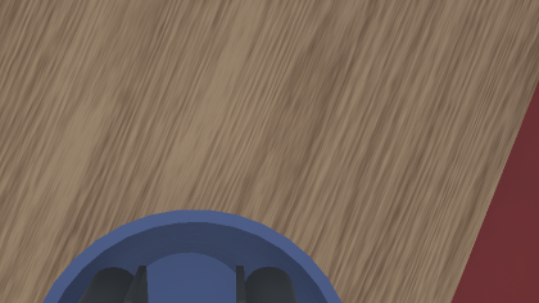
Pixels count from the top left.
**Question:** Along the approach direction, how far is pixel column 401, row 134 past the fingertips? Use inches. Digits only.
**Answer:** 3.4

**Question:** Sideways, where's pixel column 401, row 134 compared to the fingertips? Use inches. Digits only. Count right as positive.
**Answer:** 3.0

